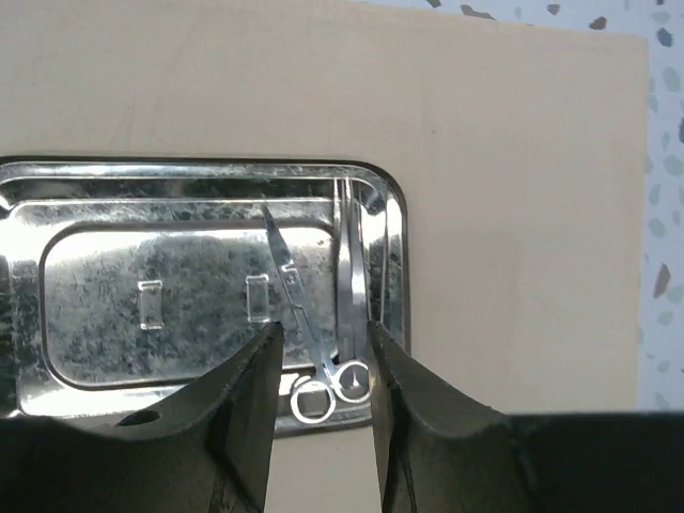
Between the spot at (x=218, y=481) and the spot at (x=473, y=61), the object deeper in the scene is the spot at (x=473, y=61).
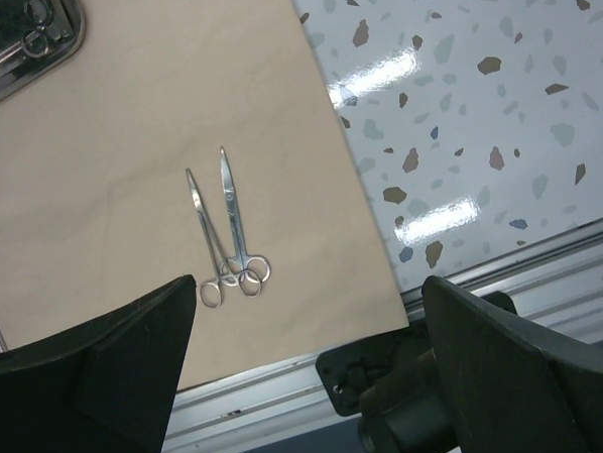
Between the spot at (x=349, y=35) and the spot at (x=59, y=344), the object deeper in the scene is the spot at (x=349, y=35).
